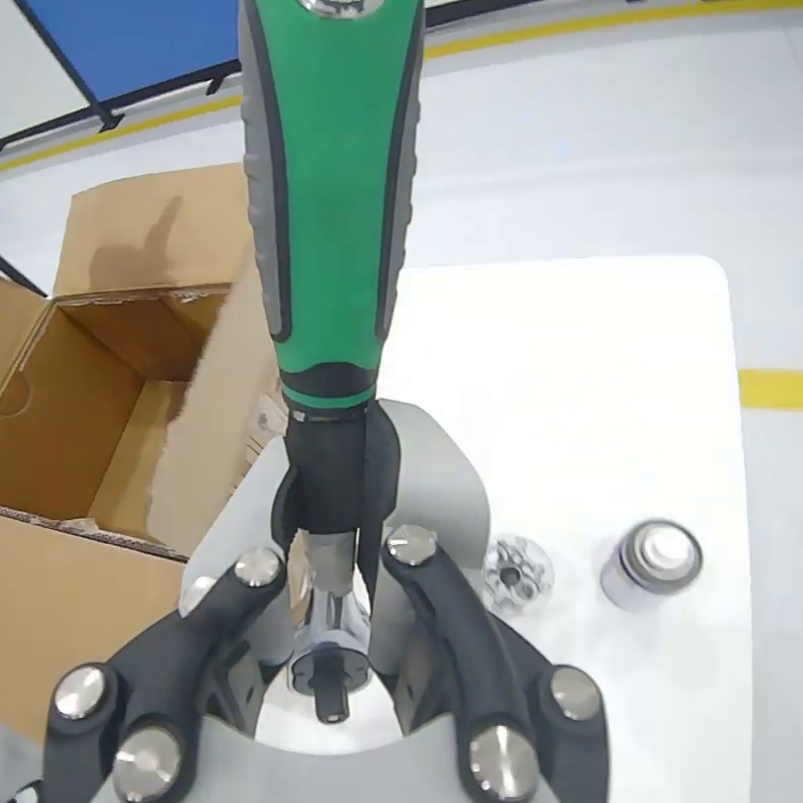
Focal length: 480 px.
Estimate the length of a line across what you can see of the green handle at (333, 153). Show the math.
Actual span ≈ 2.7 cm
Endpoints: (245, 153), (413, 153)
Span in pixels = 413 - 245 = 168 px
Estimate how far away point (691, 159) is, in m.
1.252
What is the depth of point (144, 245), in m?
0.456
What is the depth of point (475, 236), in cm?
138.9
